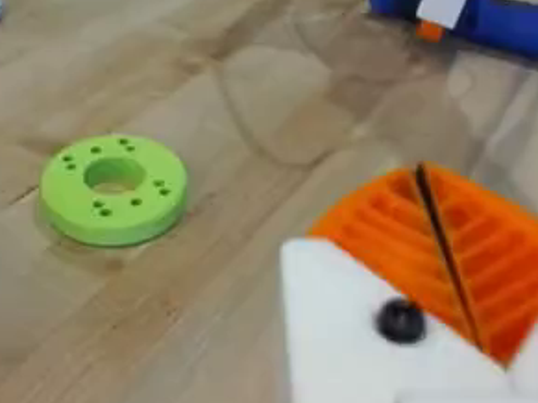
> teleop here, will the lime-green disc fit between the pads at 60 millimeters open? Answer yes or no.
No
> At what distance from the camera does the lime-green disc appear? Measure in mm. Roughly is fine. Leave out the unit.
430
